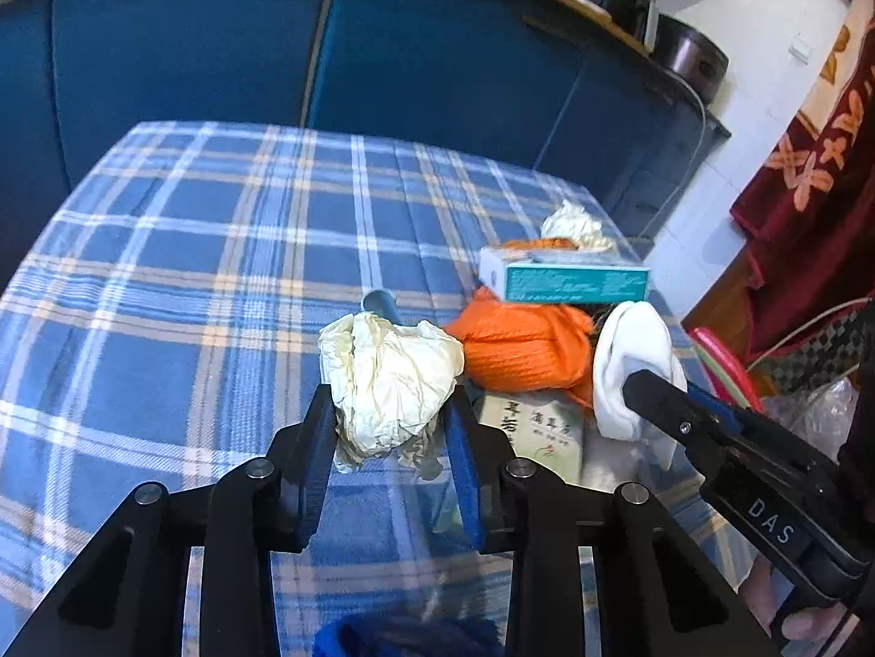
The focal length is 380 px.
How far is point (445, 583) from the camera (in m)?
0.12
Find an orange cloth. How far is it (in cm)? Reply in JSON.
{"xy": [521, 347], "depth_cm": 15.5}
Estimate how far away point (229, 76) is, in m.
0.41
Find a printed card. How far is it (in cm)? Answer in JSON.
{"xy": [533, 431], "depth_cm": 15.6}
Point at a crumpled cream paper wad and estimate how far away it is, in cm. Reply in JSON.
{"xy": [388, 384], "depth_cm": 10.5}
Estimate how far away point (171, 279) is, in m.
0.19
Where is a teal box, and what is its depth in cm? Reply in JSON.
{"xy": [567, 280], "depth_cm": 17.5}
